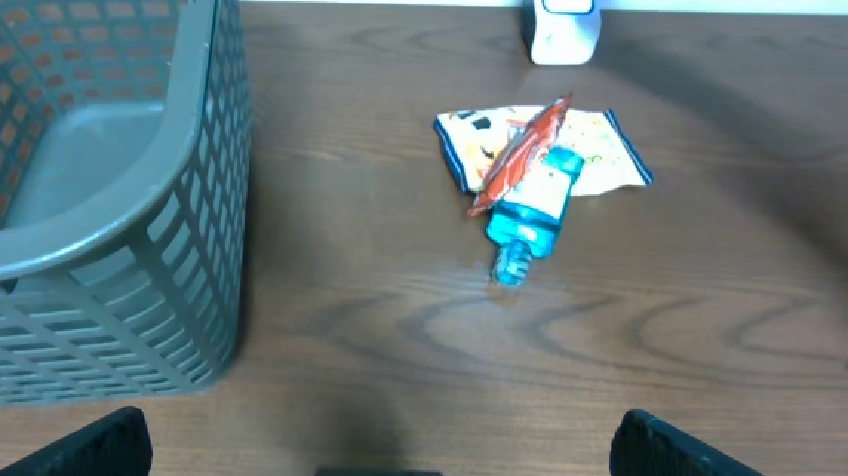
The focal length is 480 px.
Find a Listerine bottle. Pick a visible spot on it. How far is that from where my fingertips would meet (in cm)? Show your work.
Where the fingertips would meet: at (371, 437), depth ≈ 9.5 cm
Listerine bottle: at (524, 230), depth ≈ 47.3 cm
Forward = object depth − fingertip depth = 47.3 − 9.5 = 37.8 cm
Right of the fingertips ≈ 14.6 cm
Down from the fingertips ≈ -7.0 cm
Total distance = √(forward² + right² + down²) = √(37.8² + 14.6² + (-7.0)²) = 41.1 cm
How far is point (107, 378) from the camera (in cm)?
33.9
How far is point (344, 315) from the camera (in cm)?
45.6
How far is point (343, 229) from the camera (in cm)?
51.0
